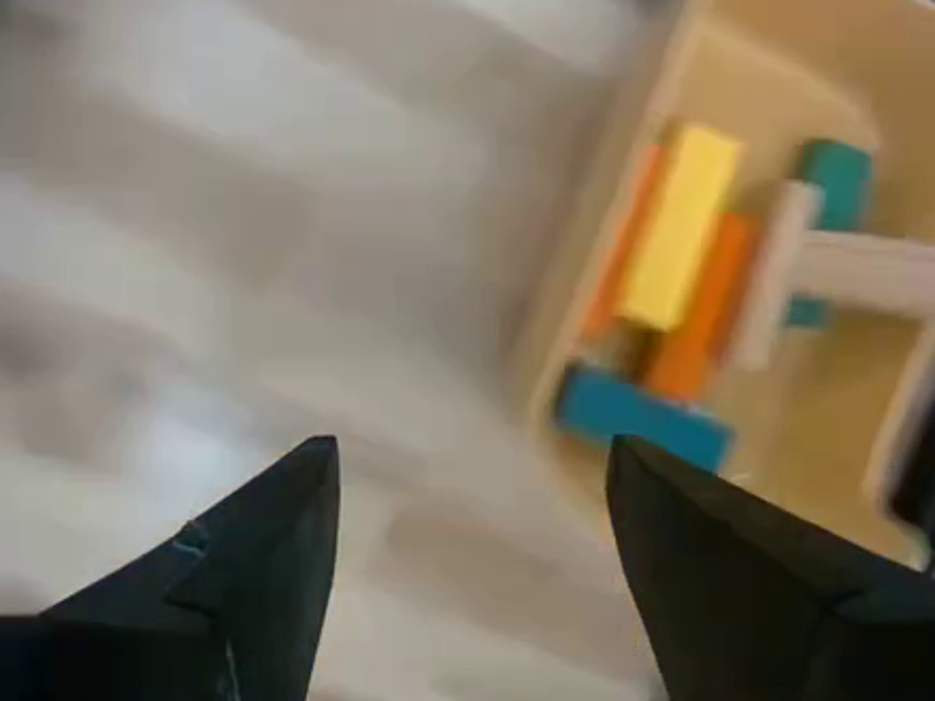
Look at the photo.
Q1. If the orange bar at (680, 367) were nudged toward the picture's centre line, which way would it travel, right or left?
A1. left

Q2. If the image is split into two equal columns numbered 0 and 1 from the left, which holds the orange bar, column 1 or column 0?
A2. column 1

Q3. Reading the picture downward from its upper edge, which comes last, the yellow block at (706, 152) or the orange bar?
A3. the orange bar

